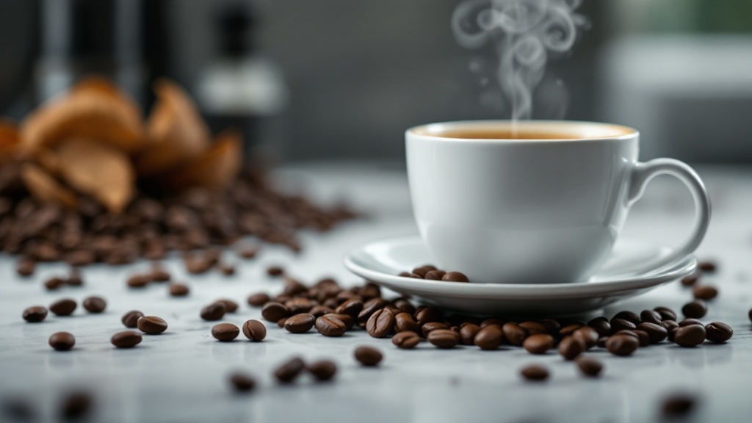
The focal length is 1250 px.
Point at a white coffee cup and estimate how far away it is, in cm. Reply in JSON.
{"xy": [532, 197], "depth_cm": 48.9}
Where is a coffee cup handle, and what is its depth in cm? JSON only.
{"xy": [694, 188], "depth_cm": 50.0}
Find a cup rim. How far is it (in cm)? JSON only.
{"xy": [506, 124], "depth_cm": 56.6}
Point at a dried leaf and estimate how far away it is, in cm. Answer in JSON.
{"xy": [86, 117], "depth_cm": 69.3}
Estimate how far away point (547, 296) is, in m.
0.463
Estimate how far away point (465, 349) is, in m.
0.470
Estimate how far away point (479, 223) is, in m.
0.498
